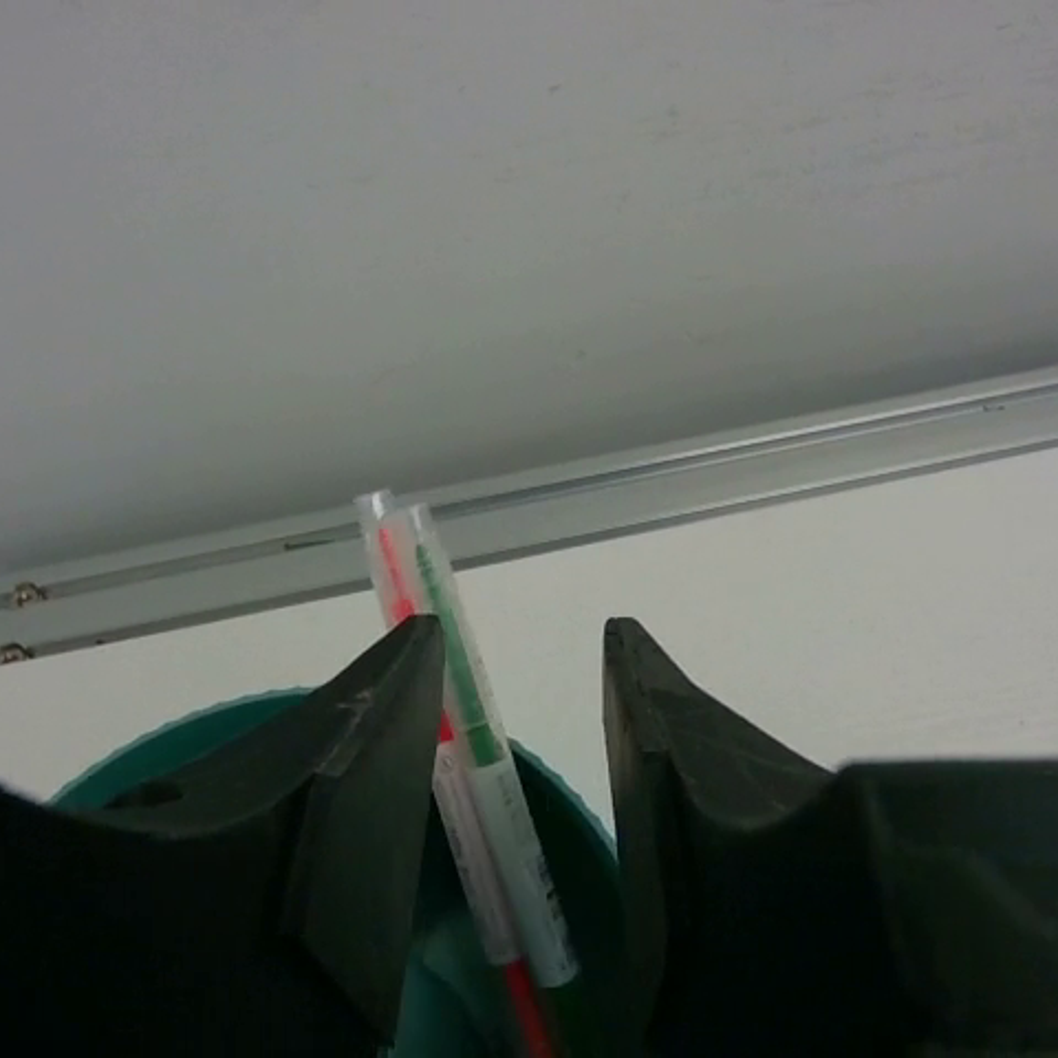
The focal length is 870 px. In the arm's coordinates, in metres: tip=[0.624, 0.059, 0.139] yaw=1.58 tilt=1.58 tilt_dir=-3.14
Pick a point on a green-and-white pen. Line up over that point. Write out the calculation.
Green-and-white pen: at (477, 719)
Where the gripper would land: (579, 884)
Offset right in the picture ~ -0.010 m
Offset up in the picture ~ -0.005 m (as if seen from straight overhead; perspective puts the point's pixel above the landing spot)
Picture right, in the arm's axes = (cos(yaw), sin(yaw)) = (cos(1.58), sin(1.58)) = (-0.009, 1.000)
Picture up, in the arm's axes = (-sin(yaw), cos(yaw)) = (-1.000, -0.009)
Move = offset right * picture right + offset up * picture up = -0.010 * (-0.009, 1.000) + (-0.005) * (-1.000, -0.009) = (0.005, -0.010) m
Target = tip + move = (0.624, 0.059) + (0.005, -0.010) = (0.629, 0.049) m
Length of the move = sqrt(0.005**2 + (-0.010)**2) = 0.011 m
Lined up before moving (within 0.02 m)? 0.011 < 0.02, so yes
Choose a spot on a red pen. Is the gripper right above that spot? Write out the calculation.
Red pen: at (393, 583)
Where the gripper would land: (579, 884)
Offset right in the picture ~ -0.025 m
Offset up in the picture ~ 0.017 m
Picture right, in the arm's axes = (cos(yaw), sin(yaw)) = (cos(1.58), sin(1.58)) = (-0.009, 1.000)
Picture up, in the arm's axes = (-sin(yaw), cos(yaw)) = (-1.000, -0.009)
Move = offset right * picture right + offset up * picture up = -0.025 * (-0.009, 1.000) + 0.017 * (-1.000, -0.009) = (-0.017, -0.025) m
Target = tip + move = (0.624, 0.059) + (-0.017, -0.025) = (0.607, 0.034) m
Length of the move = sqrt((-0.017)**2 + (-0.025)**2) = 0.030 m
Lined up (within 0.02 m)? 0.030 >= 0.02, so no
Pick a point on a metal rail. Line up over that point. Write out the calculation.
Metal rail: at (726, 474)
Where the gripper would land: (579, 884)
Offset right in the picture ~ 0.064 m
Offset up in the picture ~ 0.165 m
Picture right, in the arm's axes = (cos(yaw), sin(yaw)) = (cos(1.58), sin(1.58)) = (-0.009, 1.000)
Picture up, in the arm's axes = (-sin(yaw), cos(yaw)) = (-1.000, -0.009)
Move = offset right * picture right + offset up * picture up = 0.064 * (-0.009, 1.000) + 0.165 * (-1.000, -0.009) = (-0.166, 0.063) m
Target = tip + move = (0.624, 0.059) + (-0.166, 0.063) = (0.458, 0.122) m
Length of the move = sqrt((-0.166)**2 + 0.063**2) = 0.178 m
Lined up before moving (within 0.02 m)? 0.178 >= 0.02, so no
